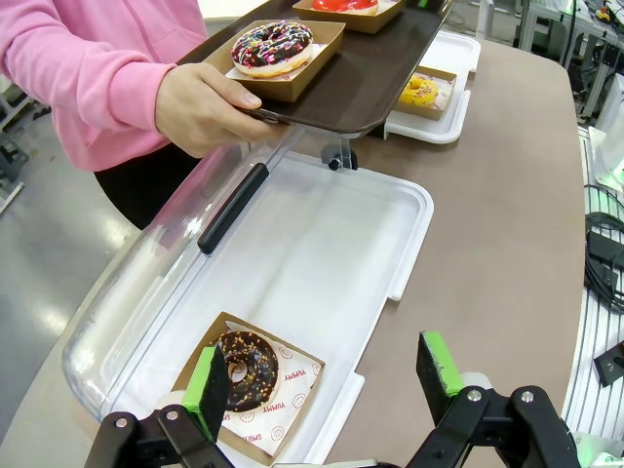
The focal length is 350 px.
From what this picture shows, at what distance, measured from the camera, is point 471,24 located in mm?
2559

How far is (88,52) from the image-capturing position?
329mm

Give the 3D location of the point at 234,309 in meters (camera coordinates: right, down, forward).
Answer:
(-0.099, 0.091, 0.443)

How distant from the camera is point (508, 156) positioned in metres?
0.54

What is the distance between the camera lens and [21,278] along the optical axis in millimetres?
1672

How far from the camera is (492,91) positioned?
645 millimetres

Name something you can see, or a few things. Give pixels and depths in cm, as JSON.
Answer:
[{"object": "yellow donut", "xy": [420, 91], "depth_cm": 60.9}, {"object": "chocolate donut", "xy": [244, 369], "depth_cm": 37.2}]

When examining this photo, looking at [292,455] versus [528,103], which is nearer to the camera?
[292,455]

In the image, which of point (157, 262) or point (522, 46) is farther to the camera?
point (522, 46)

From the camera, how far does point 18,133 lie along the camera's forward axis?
2.81m

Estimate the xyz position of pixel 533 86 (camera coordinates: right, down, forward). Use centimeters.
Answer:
(51.8, -35.5, 65.3)

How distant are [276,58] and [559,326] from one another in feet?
1.55

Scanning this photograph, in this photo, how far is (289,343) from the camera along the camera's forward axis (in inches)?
15.16

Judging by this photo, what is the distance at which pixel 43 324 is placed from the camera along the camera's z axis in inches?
58.44

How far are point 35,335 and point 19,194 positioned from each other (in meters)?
1.43

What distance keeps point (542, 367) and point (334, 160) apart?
39.7 cm

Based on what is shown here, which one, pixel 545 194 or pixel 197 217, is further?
pixel 545 194

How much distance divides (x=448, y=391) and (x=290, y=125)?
295 millimetres
